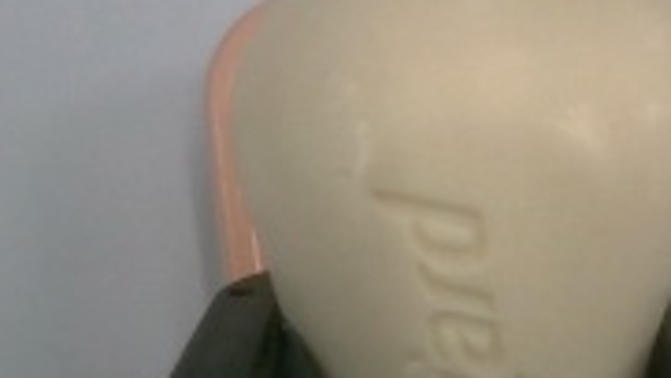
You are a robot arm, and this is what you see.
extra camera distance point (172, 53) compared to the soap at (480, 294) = 0.102 meters
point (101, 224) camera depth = 0.174 meters
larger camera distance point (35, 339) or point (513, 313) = Point (35, 339)
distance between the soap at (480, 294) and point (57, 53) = 0.131 meters
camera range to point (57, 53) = 0.179 meters
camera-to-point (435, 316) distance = 0.078 meters
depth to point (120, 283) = 0.172 meters
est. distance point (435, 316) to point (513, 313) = 0.008 meters
